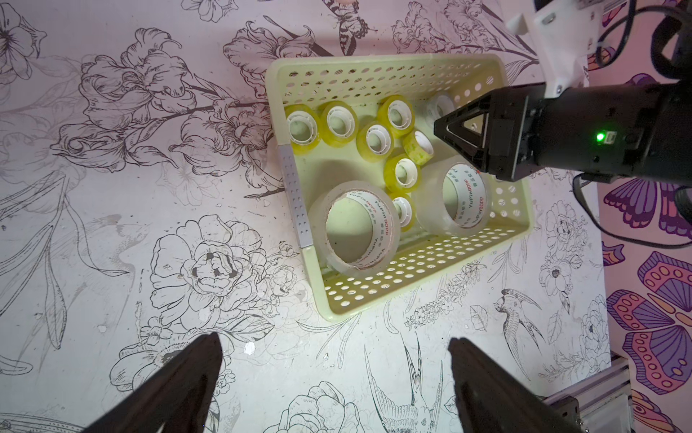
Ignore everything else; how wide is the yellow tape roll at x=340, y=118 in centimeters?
4.6 centimeters
